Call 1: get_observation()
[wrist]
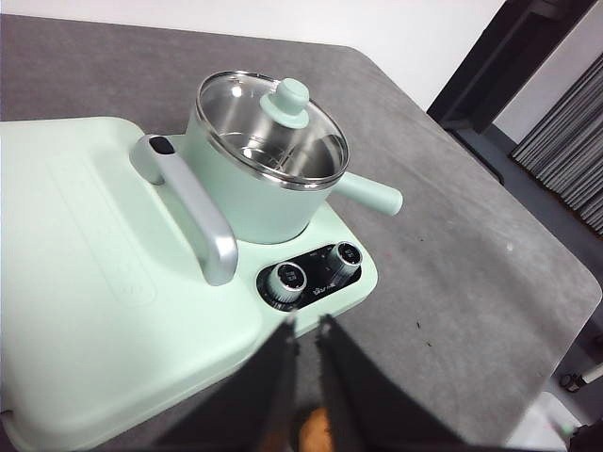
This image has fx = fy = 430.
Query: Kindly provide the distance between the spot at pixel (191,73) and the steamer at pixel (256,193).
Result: Estimated: 391 millimetres.
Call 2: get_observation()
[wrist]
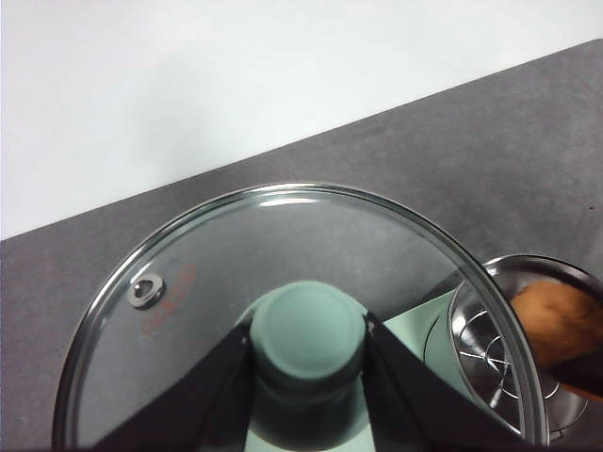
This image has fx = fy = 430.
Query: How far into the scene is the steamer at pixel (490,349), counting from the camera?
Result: Approximately 376 millimetres.
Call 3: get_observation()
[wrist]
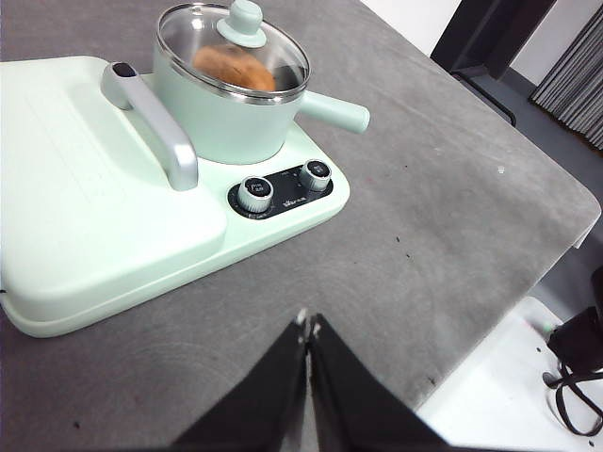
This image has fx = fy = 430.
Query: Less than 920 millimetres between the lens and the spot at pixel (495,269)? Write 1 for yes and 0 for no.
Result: 1
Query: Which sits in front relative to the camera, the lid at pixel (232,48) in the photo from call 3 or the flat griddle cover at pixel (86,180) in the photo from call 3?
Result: It looks like the flat griddle cover is nearer.
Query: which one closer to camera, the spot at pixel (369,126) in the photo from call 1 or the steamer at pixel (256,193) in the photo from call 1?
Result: Going with the steamer at pixel (256,193) in the photo from call 1.
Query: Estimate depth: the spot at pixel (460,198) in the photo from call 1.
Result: That's 799 millimetres.
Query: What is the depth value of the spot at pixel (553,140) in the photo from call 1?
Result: Somewhere near 3120 millimetres.
